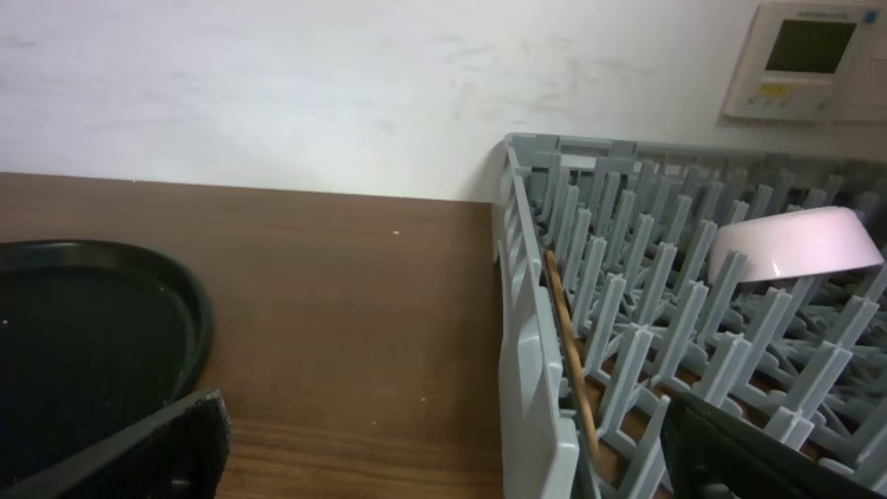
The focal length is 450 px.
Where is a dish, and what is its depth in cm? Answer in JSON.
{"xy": [796, 243], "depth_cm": 33.2}
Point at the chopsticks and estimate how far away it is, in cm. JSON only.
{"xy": [568, 333], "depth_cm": 35.0}
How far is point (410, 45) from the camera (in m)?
0.531
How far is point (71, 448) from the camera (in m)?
0.267
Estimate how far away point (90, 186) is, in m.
0.608
